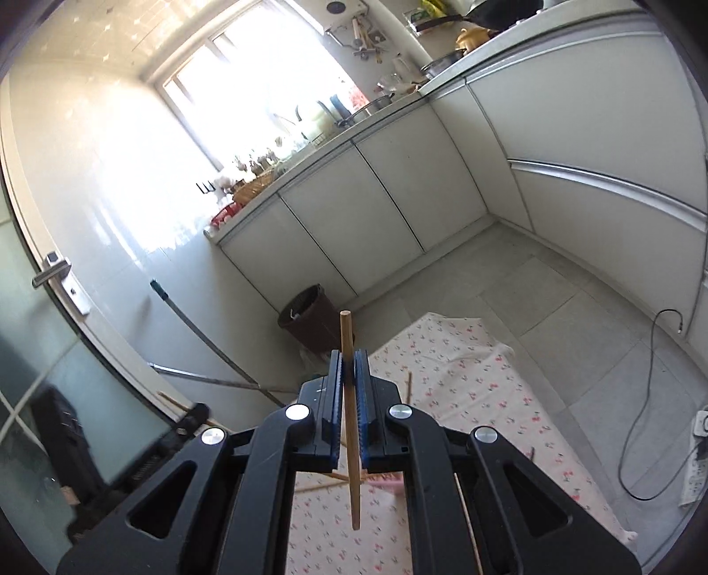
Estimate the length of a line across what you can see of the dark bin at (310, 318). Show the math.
Real span ~ 22.1 cm
Edges: (294, 336), (336, 309)
Apparent span = sqrt((336 - 294)**2 + (336 - 309)**2) = 50 px
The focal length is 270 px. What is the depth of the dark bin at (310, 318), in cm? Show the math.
Distance = focal length * real span / apparent span = 270 * 22.1 / 50 = 119.3 cm
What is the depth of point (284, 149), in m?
1.560
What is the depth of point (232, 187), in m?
1.562
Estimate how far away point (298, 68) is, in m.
1.302
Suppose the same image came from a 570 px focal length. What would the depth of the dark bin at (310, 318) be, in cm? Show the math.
Distance = focal length * real span / apparent span = 570 * 22.1 / 50 = 251.9 cm
